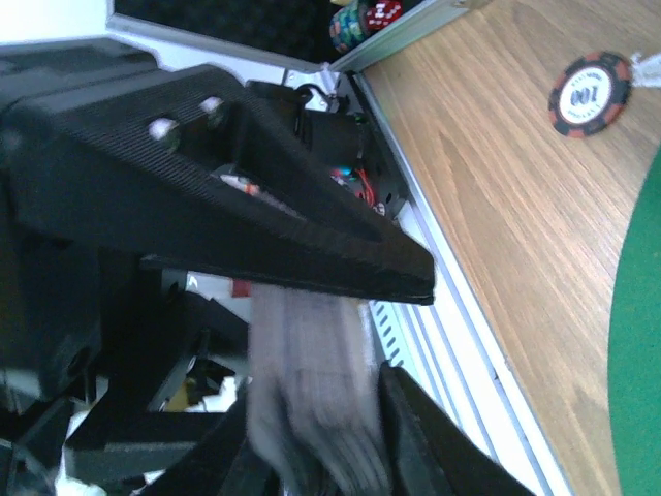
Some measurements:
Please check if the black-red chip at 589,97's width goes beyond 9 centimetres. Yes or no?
No
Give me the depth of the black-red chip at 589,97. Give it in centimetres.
Around 19.5 centimetres
